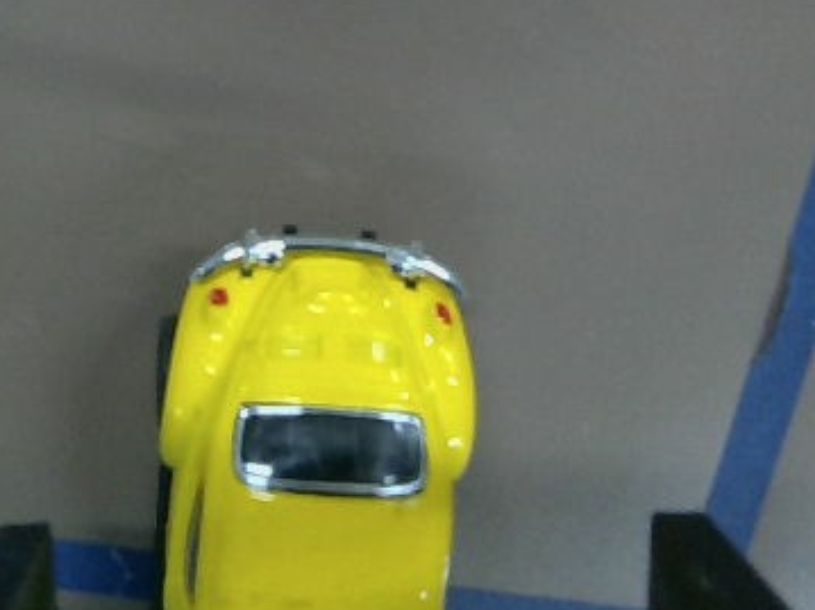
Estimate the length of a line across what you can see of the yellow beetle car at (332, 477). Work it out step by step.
Physical size ≈ 4.0 cm
Opposite edges: (165, 467), (453, 485)
Apparent size = √((453 − 165)² + (485 − 467)²) = 289 px
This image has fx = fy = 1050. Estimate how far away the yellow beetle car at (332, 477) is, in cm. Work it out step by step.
Distance = focal length × physical size ÷ apparent size = 1050 × 4.0 ÷ 289 = 14.5 cm
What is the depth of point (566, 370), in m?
0.173
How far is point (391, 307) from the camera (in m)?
0.147
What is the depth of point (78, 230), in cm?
16.4
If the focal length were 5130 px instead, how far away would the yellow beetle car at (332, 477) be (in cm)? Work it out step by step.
Distance = focal length × physical size ÷ apparent size = 5130 × 4.0 ÷ 289 = 71.0 cm
